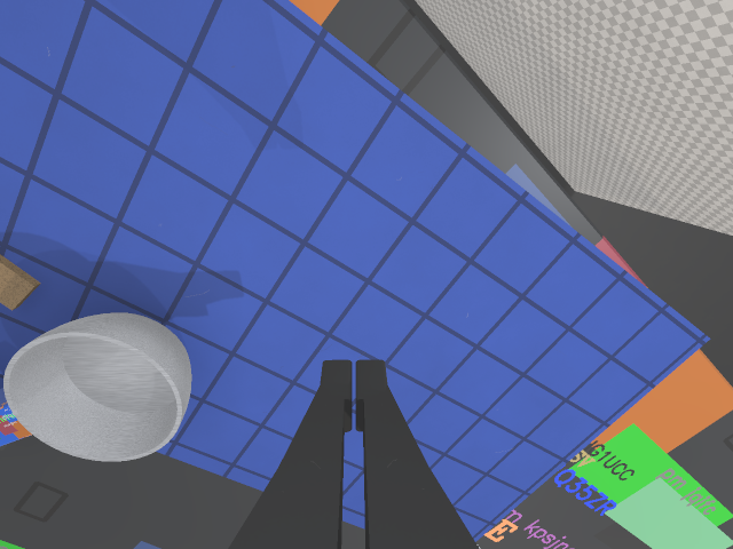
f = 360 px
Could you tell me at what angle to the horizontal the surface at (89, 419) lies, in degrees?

75

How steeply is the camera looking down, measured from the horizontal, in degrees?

67

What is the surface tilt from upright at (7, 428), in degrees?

90

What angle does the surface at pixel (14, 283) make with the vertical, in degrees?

90

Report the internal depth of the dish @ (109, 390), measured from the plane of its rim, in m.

0.03

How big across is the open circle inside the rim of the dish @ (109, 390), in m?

0.08

